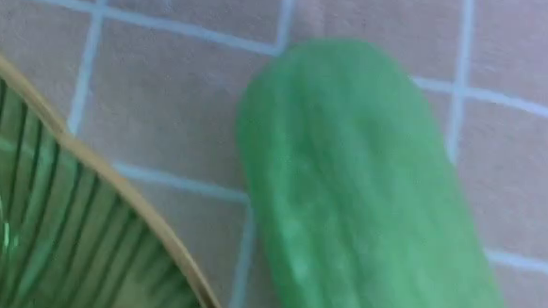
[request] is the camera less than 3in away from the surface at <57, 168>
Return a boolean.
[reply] False
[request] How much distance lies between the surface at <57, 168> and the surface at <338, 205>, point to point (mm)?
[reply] 60mm.
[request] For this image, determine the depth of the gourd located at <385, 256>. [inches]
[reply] 6.8in.
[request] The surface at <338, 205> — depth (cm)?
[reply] 17.5cm.
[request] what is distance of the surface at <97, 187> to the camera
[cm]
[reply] 17.8cm.
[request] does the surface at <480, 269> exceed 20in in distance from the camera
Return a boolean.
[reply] False
